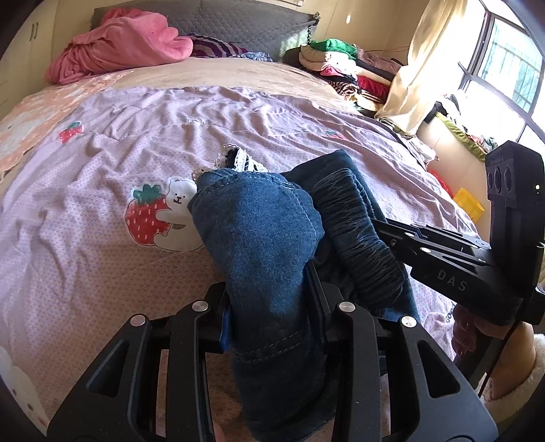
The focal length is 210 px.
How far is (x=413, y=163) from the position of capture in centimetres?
48.5

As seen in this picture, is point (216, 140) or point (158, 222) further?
point (216, 140)

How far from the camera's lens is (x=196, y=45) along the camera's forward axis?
102.0cm

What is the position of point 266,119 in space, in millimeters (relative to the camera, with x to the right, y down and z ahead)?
(-11, -198, 395)

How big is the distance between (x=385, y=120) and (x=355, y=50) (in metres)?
0.671

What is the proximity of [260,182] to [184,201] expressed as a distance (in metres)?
0.119

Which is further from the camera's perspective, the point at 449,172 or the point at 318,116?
the point at 449,172

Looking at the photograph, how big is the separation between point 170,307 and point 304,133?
0.361m

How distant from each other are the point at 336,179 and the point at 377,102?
5.777ft

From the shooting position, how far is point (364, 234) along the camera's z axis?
0.400 feet

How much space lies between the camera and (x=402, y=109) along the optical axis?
50.16 inches

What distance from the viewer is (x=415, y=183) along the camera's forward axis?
35.9cm

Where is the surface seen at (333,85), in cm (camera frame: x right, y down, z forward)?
(46.2, -98.5, 129.9)

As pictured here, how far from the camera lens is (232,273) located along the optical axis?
82 millimetres

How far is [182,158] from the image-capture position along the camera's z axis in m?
0.231

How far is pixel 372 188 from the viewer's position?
32.5 cm

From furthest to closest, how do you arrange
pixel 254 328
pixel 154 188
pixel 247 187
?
1. pixel 154 188
2. pixel 247 187
3. pixel 254 328

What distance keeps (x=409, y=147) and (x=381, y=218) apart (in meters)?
0.627

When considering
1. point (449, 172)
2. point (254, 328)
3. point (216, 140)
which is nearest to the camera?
point (254, 328)

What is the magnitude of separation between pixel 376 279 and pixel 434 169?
71.76 inches

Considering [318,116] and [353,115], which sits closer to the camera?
[318,116]

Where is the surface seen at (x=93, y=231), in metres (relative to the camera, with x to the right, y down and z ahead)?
(-0.169, 0.013, 0.145)

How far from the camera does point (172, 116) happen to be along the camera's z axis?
1.033 feet
